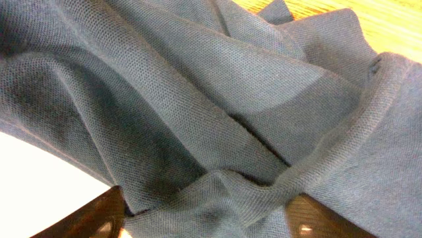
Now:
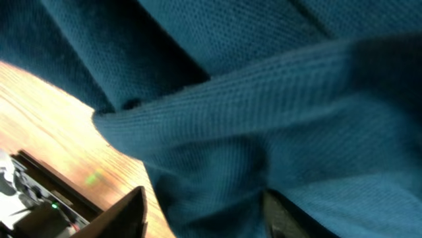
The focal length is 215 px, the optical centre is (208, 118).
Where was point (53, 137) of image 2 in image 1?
out of view
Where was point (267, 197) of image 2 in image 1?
on the gripper
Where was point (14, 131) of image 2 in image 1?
out of view
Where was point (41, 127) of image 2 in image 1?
out of view
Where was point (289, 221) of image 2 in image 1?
on the gripper
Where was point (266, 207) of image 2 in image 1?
on the gripper
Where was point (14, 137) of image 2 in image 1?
out of view
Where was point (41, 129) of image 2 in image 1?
out of view
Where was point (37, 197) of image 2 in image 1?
out of view
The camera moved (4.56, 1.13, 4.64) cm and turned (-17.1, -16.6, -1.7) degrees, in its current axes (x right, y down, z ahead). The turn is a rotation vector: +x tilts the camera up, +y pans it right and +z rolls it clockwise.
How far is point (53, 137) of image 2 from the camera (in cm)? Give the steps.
Match in image 1: out of view, so can't triangulate
Depth by eye ~ 33.0 cm
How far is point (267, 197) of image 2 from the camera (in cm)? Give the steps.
Match in image 1: it moves with the camera, so can't triangulate
Depth by eye ~ 9.0 cm
